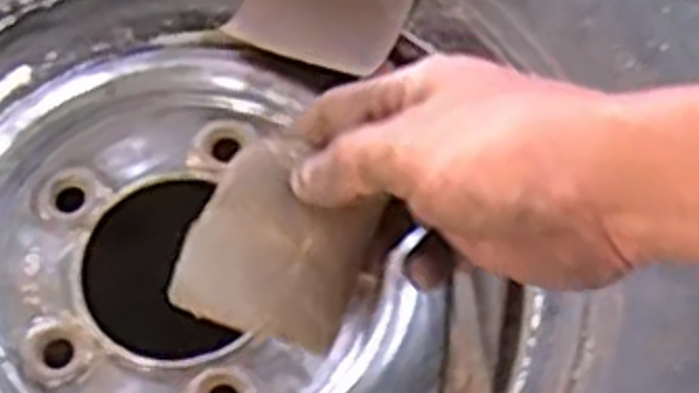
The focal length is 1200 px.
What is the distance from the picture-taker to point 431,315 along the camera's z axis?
25.79 inches

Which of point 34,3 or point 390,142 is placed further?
point 34,3

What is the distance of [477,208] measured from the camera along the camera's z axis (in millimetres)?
381

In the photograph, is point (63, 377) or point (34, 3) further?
point (34, 3)

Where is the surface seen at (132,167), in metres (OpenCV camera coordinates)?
(-0.130, -0.017, 0.715)

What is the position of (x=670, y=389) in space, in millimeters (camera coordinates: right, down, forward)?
(159, 96, 594)

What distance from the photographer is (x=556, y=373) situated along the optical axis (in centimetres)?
62.3

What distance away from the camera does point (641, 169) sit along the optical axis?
14.52 inches

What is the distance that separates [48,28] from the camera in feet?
2.52

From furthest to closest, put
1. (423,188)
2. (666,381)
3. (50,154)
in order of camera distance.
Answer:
(50,154), (666,381), (423,188)

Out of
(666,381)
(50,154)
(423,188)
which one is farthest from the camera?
(50,154)

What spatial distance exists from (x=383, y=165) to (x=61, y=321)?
12.76 inches

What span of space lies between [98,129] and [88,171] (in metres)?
0.03

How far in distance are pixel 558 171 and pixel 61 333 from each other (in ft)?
1.23

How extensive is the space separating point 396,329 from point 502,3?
207 millimetres

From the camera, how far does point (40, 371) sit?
65.0 centimetres

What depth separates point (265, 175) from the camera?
1.466 ft

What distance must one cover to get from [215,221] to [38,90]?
0.37 meters

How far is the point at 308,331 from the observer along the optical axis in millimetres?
428

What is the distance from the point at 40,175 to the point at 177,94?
9.5cm

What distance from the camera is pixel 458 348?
0.66 m

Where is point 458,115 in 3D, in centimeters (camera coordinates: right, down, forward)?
(3.5, -2.6, 38.6)
